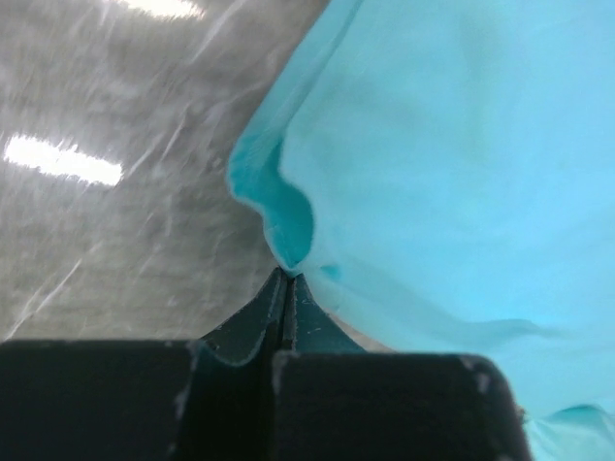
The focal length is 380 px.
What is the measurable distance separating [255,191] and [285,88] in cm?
5.1

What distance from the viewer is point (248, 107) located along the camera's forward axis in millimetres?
174

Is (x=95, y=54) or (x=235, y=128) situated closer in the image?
(x=95, y=54)

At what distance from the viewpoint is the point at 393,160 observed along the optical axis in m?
0.204

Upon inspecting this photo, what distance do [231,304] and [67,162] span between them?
107 millimetres

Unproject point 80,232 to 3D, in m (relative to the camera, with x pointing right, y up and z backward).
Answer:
(-0.105, -0.001, -0.173)

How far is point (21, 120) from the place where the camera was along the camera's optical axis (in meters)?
0.149

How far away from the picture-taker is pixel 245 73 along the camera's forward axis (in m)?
0.168

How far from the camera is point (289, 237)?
0.206 m

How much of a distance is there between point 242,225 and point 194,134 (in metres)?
0.051

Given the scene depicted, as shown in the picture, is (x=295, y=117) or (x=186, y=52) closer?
(x=186, y=52)

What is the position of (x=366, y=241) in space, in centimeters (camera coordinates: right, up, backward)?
(3.4, -0.6, -22.2)

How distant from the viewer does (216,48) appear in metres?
0.160

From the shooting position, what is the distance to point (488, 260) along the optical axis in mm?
252

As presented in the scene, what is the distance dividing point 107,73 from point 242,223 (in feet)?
0.290

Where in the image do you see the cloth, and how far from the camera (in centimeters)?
[452,162], 21.3 centimeters

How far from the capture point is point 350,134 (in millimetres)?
192

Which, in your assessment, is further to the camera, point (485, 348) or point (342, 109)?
point (485, 348)
